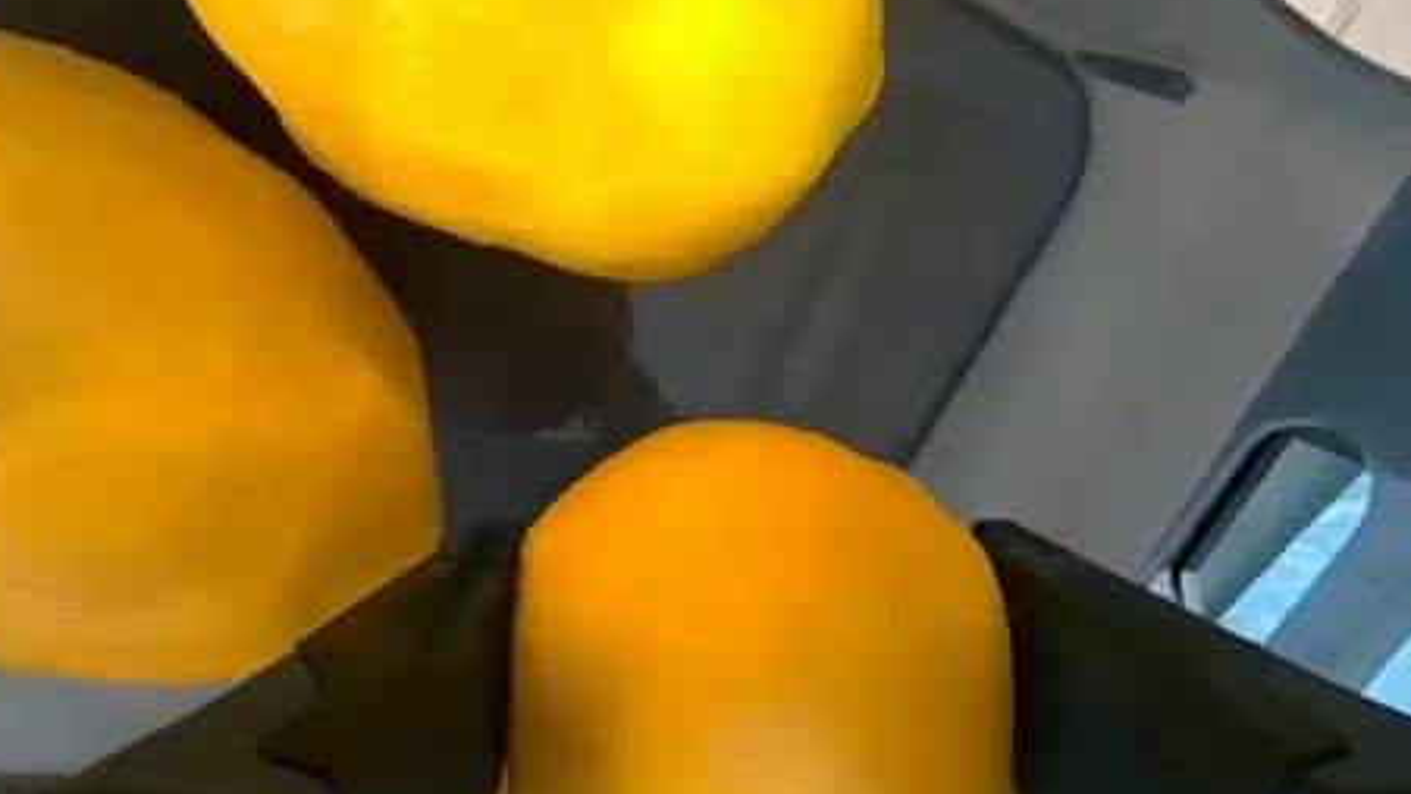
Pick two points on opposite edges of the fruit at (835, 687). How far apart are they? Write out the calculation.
Real size ≈ 4.4 cm
Opposite edges: (515, 687), (1011, 687)
Size in the image = 1011 - 515 = 496 px
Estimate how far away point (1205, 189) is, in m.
0.20
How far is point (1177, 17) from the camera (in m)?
0.17
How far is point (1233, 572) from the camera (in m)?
0.26
